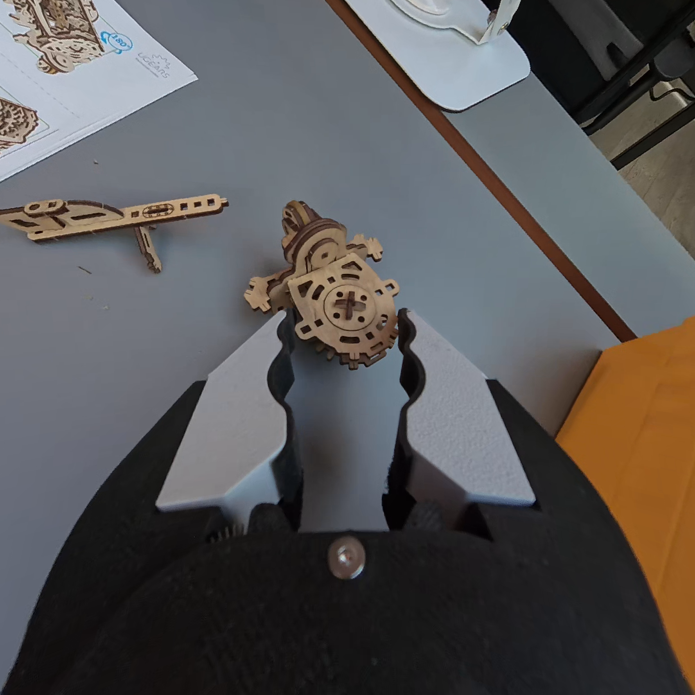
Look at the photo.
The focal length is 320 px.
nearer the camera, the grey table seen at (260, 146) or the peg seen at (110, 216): the peg
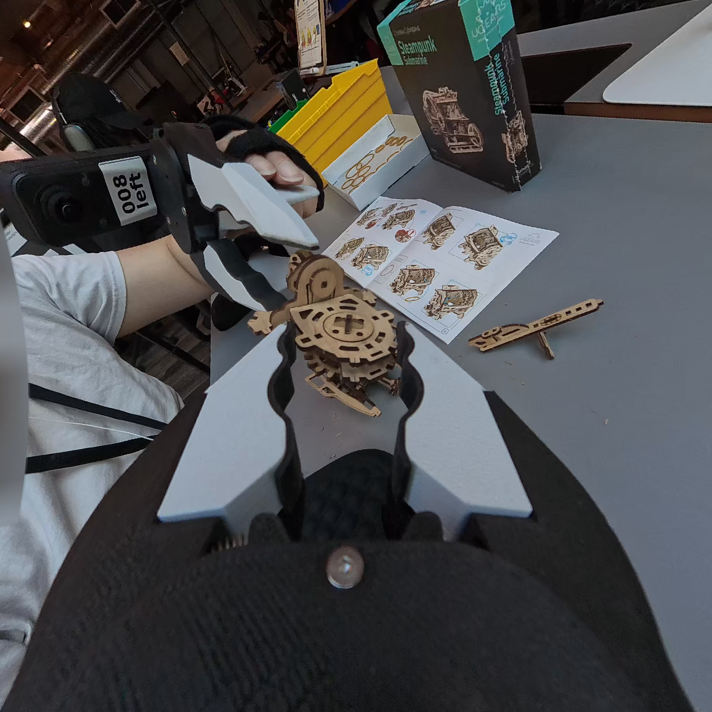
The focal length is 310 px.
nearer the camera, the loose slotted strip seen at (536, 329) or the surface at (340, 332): the surface at (340, 332)
